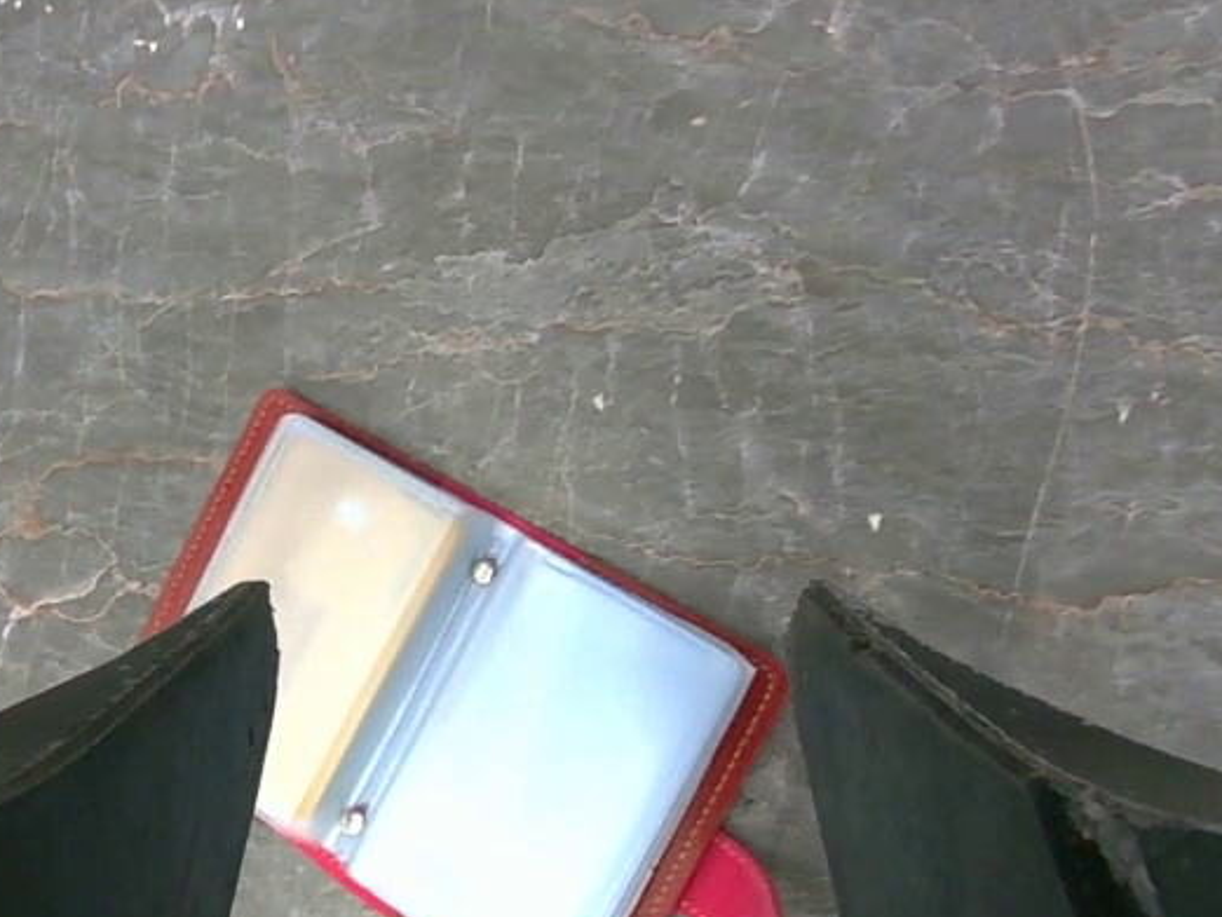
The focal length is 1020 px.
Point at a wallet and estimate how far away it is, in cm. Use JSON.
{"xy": [521, 723], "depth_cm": 24.3}
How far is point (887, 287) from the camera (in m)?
0.237
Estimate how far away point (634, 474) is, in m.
0.251
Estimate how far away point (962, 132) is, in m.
0.236
